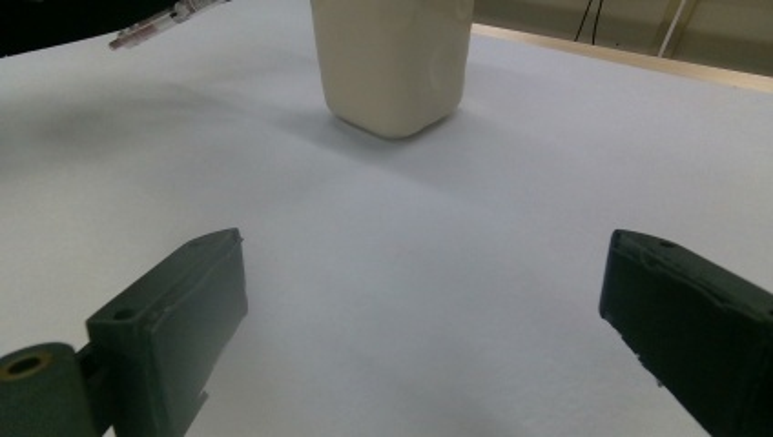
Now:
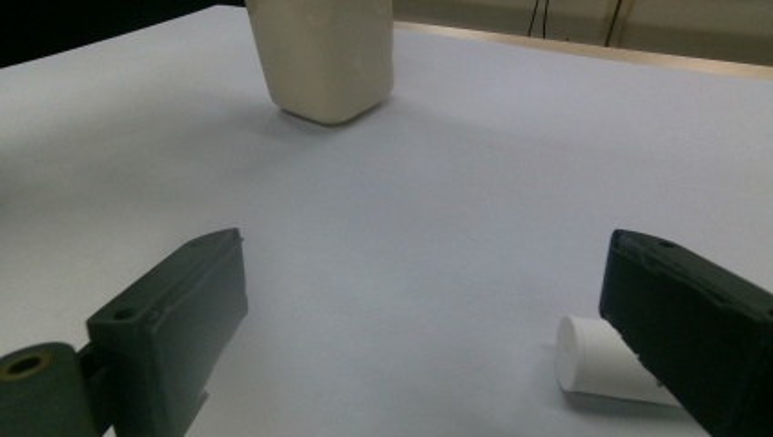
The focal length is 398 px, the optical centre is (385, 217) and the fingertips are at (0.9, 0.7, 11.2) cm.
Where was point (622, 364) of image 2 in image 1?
out of view
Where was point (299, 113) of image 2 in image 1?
[359, 124]
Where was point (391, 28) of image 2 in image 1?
[468, 35]
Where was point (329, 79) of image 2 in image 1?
[397, 90]
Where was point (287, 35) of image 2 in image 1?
[355, 37]
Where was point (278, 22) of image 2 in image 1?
[345, 22]
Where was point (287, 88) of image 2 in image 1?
[345, 94]
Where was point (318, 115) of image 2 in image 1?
[379, 127]
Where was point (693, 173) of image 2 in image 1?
out of view
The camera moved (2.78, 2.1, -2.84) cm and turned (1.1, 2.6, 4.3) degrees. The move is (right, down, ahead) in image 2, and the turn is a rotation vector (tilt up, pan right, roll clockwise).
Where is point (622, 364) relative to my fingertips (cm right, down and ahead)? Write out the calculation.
Same point in image 1: out of view, so can't triangulate
Depth ≈ 12.3 cm
Right of the camera = (x - centre x) * depth / focal length = (622 - 385) * 12.3 / 398 = 7.3 cm
Down from the camera = (y - centre y) * depth / focal length = (364 - 217) * 12.3 / 398 = 4.5 cm
From the fingertips = (right, down, depth) - fingertips = (7.3, 4.5, 12.3) - (0.9, 0.7, 11.2) = (6.4, 3.8, 1.1) cm
Is that point where the fingertips would close? no
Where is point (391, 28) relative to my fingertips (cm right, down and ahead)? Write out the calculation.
Same point in image 1: (468, 35)
Lens distortion: small
Without the rotation = (468, 35) rotated by (-1.1, -2.6, -4.3) degrees = (435, 41)
Shift in x = 435 - 391 = 44 px
Pixels from centre = 435 - 385 = 50 px
Depth = (focal length * move right - pixels from centre * move ahead) / shift = (398 * 2.78 - 50 * (-2.84)) / 44 = (1106.44 - (-142)) / 44 = 1248.44 / 44 = 28.4 cm
Right of the camera ≈ 0.4 cm
Down from the camera ≈ -13.7 cm
From the fingertips = (right, down, depth) - fingertips = (0.4, -13.7, 28.4) - (0.9, 0.7, 11.2) = (-0.5, -14.4, 17.2) cm
Is that point where the fingertips would close? no
